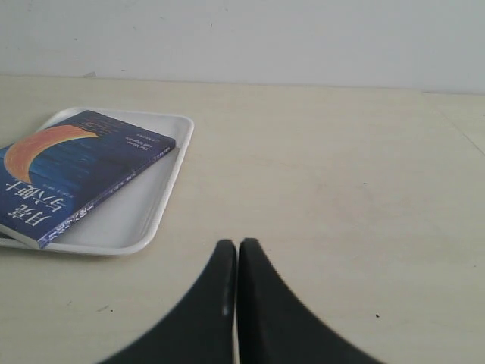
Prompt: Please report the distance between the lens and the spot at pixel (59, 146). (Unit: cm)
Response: Close to 43.5 centimeters.

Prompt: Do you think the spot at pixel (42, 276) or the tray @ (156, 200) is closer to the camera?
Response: The nearer one is the spot at pixel (42, 276).

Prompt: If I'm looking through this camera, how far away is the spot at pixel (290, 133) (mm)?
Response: 526 millimeters or so.

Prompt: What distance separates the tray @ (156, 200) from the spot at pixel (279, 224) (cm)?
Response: Roughly 13.2 centimeters.

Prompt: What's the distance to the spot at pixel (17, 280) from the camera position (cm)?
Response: Roughly 30.8 centimeters.

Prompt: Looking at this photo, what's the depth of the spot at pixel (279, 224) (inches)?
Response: It's roughly 14.8 inches from the lens.

